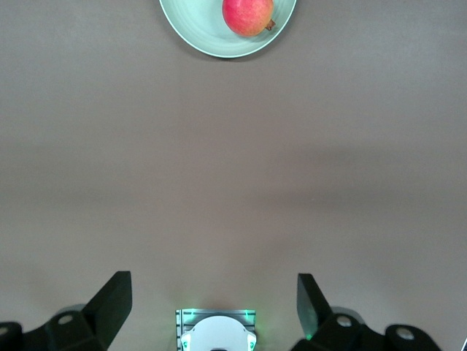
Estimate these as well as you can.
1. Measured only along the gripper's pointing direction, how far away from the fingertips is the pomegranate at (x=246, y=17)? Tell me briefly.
29.0 cm forward.
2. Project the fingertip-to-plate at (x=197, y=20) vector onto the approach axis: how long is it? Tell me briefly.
Close to 34.3 cm.
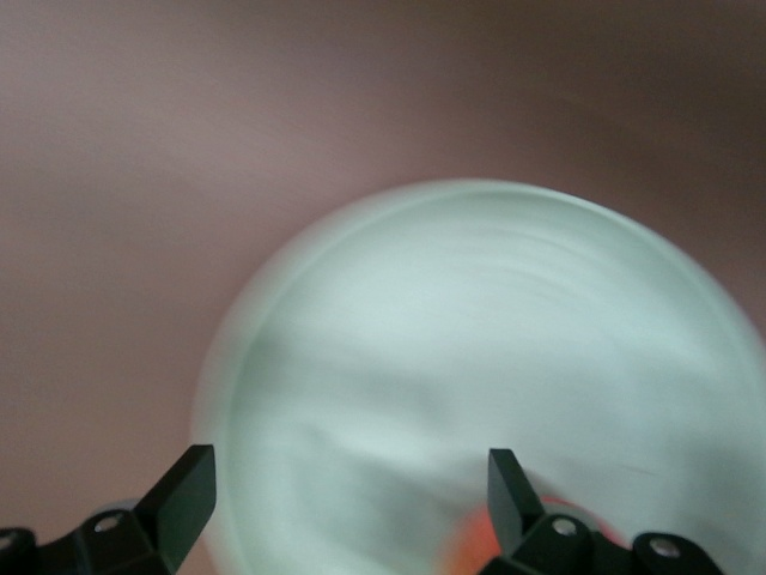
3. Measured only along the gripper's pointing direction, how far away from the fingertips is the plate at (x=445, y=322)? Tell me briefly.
4.8 cm forward.
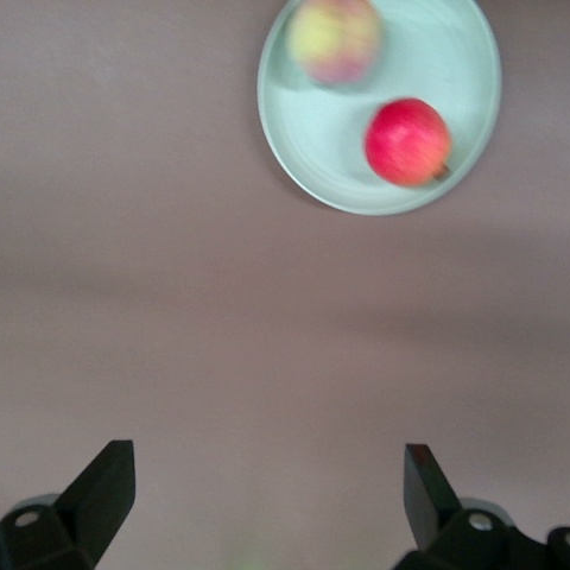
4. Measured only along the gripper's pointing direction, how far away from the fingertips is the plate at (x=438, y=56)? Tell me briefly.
30.9 cm forward.
